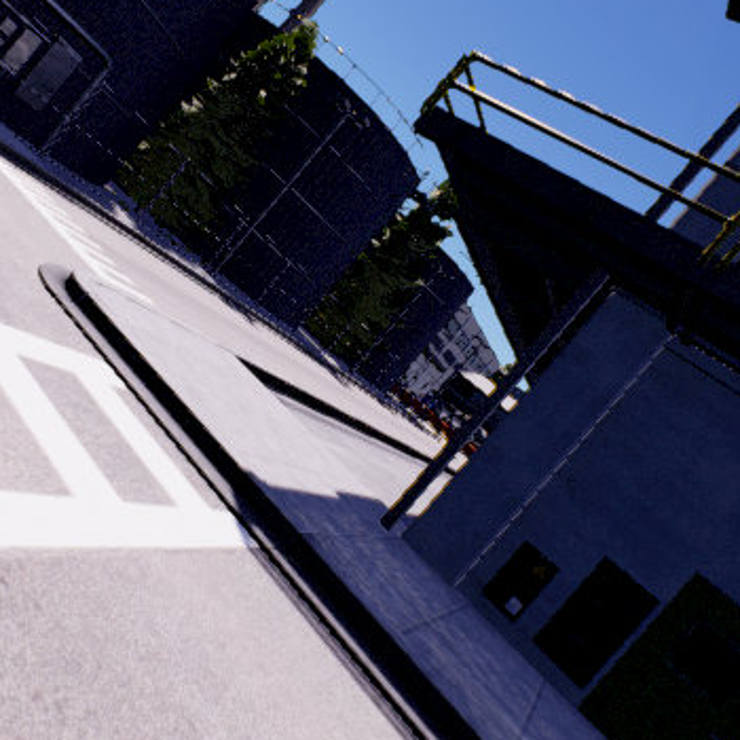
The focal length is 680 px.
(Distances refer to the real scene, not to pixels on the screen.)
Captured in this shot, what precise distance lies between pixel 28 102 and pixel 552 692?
800 inches

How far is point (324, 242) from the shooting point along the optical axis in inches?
1529

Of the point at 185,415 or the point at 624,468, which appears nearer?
the point at 185,415

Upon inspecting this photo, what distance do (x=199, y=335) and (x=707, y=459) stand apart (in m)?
8.15

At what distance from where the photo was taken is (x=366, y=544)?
8904 millimetres

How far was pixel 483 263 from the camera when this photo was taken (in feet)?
47.1

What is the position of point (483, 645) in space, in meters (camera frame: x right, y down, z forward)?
(1.27, 3.29, 9.17)

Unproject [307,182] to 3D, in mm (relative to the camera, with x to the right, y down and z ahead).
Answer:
(-3481, -10347, 36171)

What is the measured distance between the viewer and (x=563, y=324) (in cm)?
1065

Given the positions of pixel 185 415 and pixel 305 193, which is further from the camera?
pixel 305 193

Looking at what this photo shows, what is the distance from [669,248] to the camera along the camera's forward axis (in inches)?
319

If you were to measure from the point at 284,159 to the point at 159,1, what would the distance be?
1478 cm

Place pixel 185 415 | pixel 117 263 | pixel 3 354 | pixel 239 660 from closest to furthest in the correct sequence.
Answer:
pixel 239 660, pixel 3 354, pixel 185 415, pixel 117 263

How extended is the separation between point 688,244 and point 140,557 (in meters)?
6.61

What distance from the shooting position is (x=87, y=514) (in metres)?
4.58

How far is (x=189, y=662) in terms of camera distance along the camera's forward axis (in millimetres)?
4191

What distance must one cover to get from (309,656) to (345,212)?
34850 mm

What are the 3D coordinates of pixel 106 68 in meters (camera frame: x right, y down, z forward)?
(-8.71, -10.01, 20.32)

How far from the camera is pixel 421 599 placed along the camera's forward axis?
8728mm

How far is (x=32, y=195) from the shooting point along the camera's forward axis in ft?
43.4

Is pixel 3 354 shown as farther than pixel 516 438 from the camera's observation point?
No

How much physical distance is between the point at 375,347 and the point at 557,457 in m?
41.7

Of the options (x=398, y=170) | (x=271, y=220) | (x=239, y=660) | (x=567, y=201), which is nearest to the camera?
(x=239, y=660)
